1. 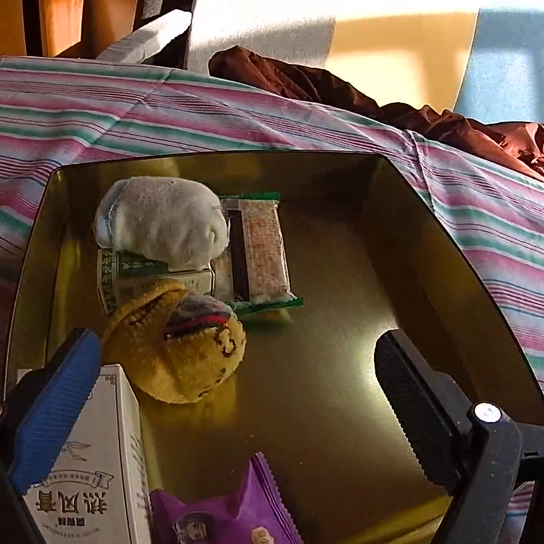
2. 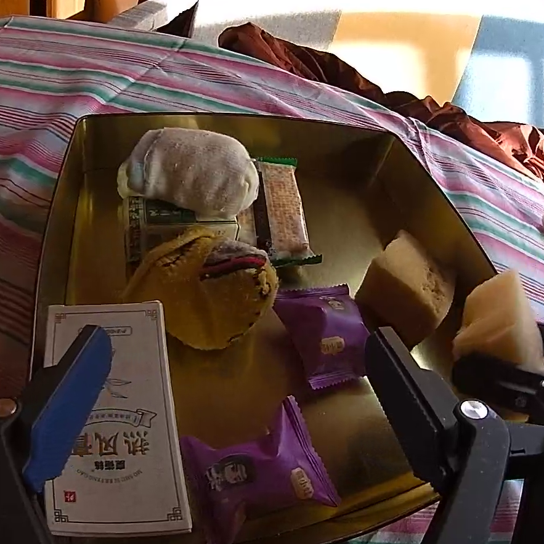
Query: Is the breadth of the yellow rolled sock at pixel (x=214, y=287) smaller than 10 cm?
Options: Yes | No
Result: Yes
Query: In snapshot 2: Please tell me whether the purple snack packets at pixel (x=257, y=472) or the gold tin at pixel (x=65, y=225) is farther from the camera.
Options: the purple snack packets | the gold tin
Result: the gold tin
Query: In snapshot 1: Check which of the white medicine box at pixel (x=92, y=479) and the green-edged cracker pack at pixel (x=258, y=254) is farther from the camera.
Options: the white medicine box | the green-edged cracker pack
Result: the green-edged cracker pack
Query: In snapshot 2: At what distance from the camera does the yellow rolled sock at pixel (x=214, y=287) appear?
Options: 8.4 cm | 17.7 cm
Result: 17.7 cm
